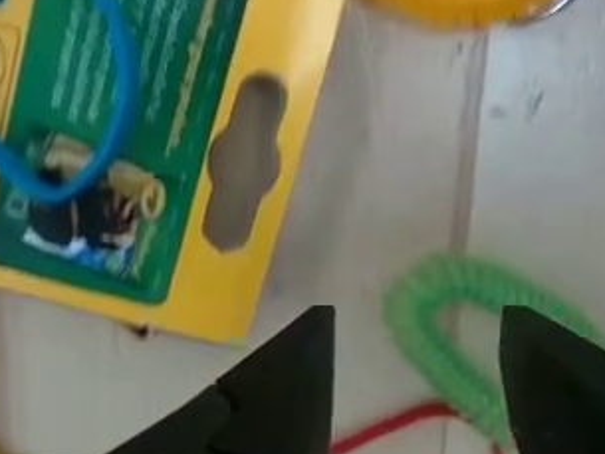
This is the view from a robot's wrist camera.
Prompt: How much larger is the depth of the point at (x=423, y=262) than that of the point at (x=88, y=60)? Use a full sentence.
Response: How much farther the point at (x=423, y=262) is than the point at (x=88, y=60) from the camera: 2.0 cm.

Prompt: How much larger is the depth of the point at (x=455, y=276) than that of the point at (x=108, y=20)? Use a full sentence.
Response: How much farther the point at (x=455, y=276) is than the point at (x=108, y=20) from the camera: 2.3 cm.

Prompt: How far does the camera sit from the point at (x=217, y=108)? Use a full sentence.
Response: The photo places the point at (x=217, y=108) at a depth of 11.5 cm.

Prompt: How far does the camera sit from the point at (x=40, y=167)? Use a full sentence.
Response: The estimated depth of the point at (x=40, y=167) from the camera is 11.7 cm.

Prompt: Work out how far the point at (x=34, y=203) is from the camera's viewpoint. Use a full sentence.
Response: As far as I can tell, the point at (x=34, y=203) is 11.8 cm from the camera.

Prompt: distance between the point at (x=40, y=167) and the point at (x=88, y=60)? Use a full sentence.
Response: Measured point to point, the point at (x=40, y=167) and the point at (x=88, y=60) are 2.1 cm apart.

